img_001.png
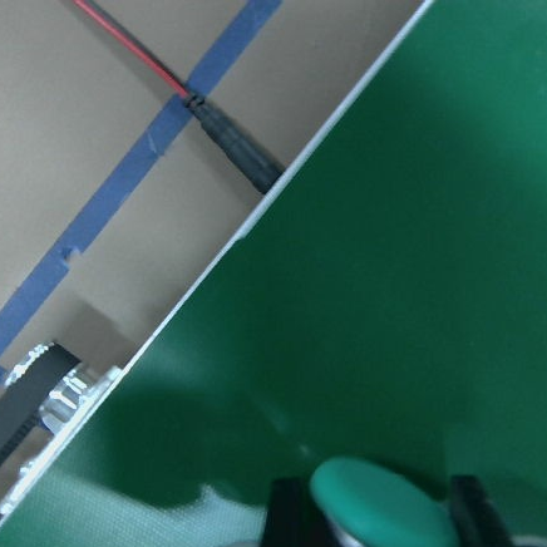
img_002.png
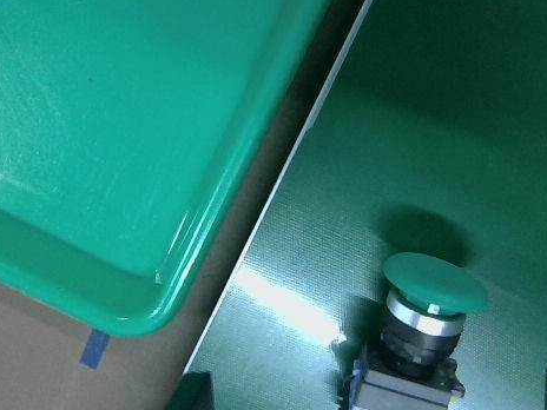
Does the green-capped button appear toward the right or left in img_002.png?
Right

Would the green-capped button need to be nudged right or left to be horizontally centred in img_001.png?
Left

